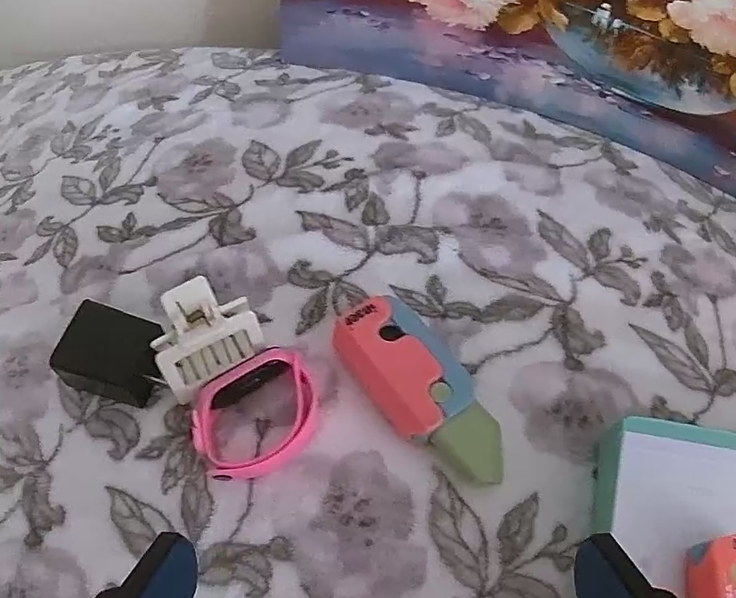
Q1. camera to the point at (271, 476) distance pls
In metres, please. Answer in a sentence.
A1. The depth of the point at (271, 476) is 0.209 m.

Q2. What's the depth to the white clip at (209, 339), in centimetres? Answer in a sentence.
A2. The camera sees the white clip at (209, 339) at a depth of 20.5 cm.

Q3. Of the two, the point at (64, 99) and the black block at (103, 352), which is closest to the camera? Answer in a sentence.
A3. The nearer to the camera, of the point at (64, 99) and the black block at (103, 352), is the black block at (103, 352).

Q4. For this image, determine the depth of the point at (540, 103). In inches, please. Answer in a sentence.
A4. The point at (540, 103) appears at a camera distance of 15.0 in.

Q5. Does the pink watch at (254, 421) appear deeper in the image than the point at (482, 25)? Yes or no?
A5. No.

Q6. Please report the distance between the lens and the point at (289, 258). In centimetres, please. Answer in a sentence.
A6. From the lens, the point at (289, 258) is about 27.7 cm away.

